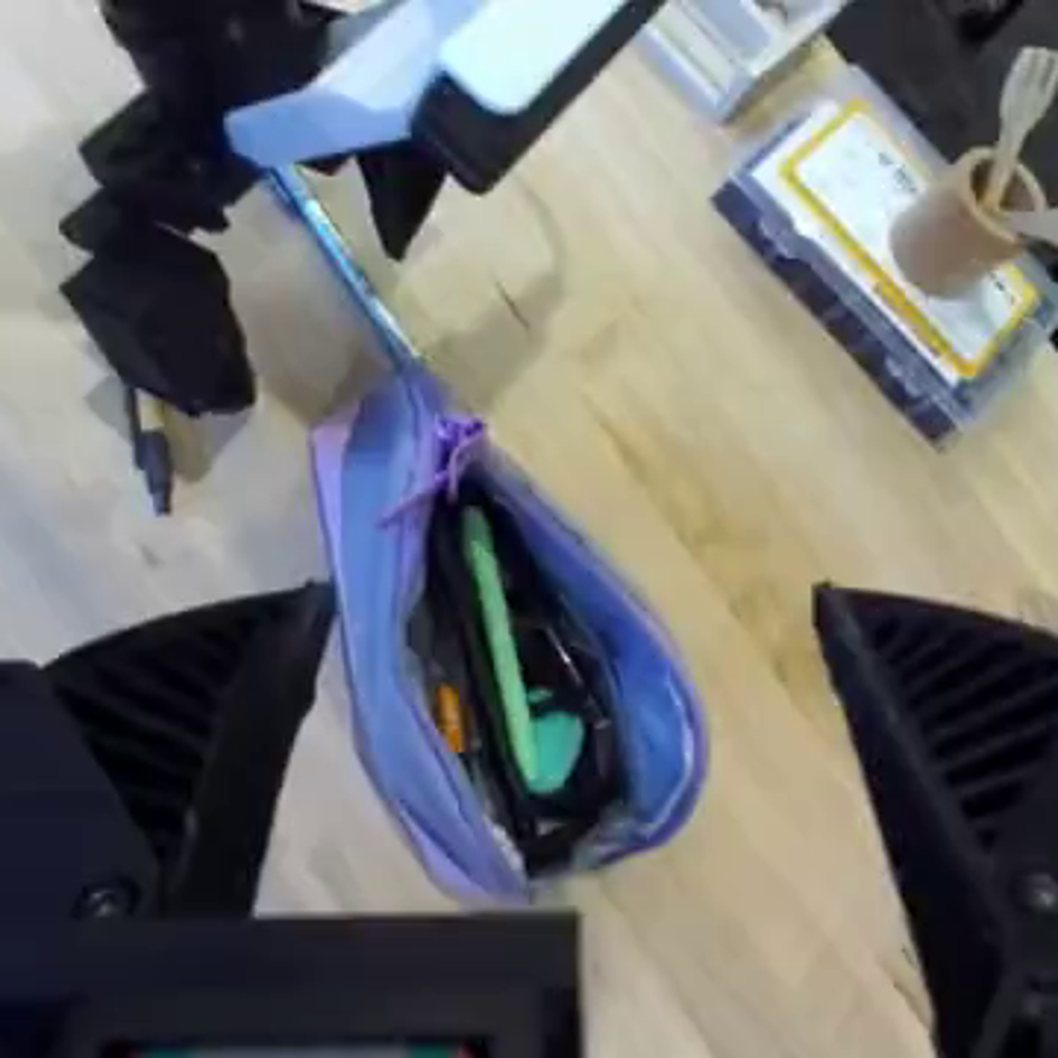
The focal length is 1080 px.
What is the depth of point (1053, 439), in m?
0.65
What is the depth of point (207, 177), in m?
0.35
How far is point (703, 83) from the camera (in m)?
0.62
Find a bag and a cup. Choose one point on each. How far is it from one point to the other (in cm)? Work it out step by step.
Bag: at (412, 471), depth ≈ 38.4 cm
Cup: at (953, 239), depth ≈ 56.7 cm
Difference in the image plane ≈ 29.0 cm
Depth difference = 56.7 − 38.4 = 18.3 cm
Total distance = √(difference in the image plane² + depth difference²) = √(29.0² + 18.3²) = 34.3 cm
